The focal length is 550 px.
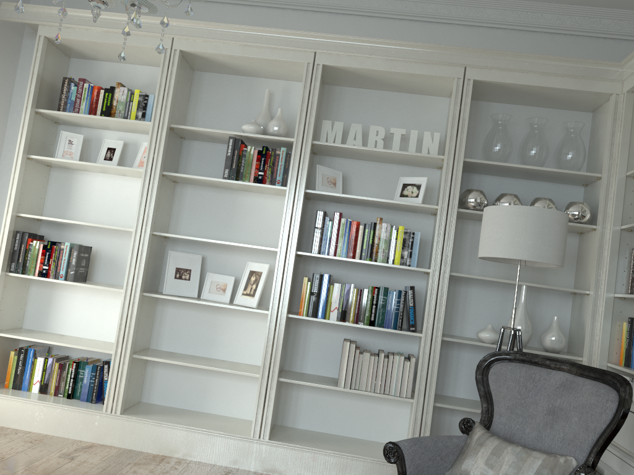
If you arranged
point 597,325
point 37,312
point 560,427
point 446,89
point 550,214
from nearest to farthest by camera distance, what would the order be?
point 560,427, point 550,214, point 597,325, point 446,89, point 37,312

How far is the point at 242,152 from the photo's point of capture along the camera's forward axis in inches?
144

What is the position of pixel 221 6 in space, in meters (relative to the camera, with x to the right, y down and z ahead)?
(-0.71, -1.72, 4.09)

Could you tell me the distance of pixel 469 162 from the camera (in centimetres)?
353

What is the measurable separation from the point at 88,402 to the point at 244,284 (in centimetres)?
131

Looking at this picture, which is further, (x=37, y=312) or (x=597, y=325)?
(x=37, y=312)

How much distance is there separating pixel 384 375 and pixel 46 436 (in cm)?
219

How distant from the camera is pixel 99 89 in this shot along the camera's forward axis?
3.90m

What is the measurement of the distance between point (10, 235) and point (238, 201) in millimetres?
1548

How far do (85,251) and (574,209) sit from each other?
324cm

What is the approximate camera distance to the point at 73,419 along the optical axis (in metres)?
3.53

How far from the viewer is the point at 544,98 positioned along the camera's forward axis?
3651 millimetres

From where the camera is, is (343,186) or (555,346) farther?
(343,186)

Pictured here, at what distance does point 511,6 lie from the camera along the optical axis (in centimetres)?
384

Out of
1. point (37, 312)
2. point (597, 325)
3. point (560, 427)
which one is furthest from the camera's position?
point (37, 312)

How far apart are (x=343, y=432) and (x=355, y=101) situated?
7.60 ft

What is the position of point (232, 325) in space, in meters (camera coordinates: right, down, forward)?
(-0.60, 0.62, 3.88)

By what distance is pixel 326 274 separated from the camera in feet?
11.7

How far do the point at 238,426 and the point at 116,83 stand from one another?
264cm

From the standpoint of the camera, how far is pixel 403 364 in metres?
3.43

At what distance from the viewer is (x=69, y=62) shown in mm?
4161

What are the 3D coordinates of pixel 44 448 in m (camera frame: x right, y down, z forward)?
(-1.64, 1.27, 3.30)

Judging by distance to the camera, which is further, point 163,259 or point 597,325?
point 163,259
